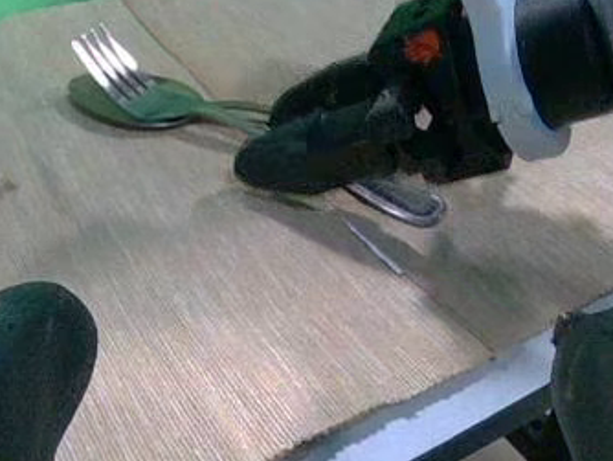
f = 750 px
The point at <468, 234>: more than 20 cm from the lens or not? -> Yes
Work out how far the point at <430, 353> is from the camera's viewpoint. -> Approx. 24 cm
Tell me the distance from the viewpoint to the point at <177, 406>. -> Approx. 22 cm
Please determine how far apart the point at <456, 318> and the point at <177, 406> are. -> Approx. 10 cm
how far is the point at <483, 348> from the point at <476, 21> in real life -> Approx. 10 cm
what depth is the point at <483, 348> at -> Approx. 25 cm
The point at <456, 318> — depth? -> Approx. 26 cm
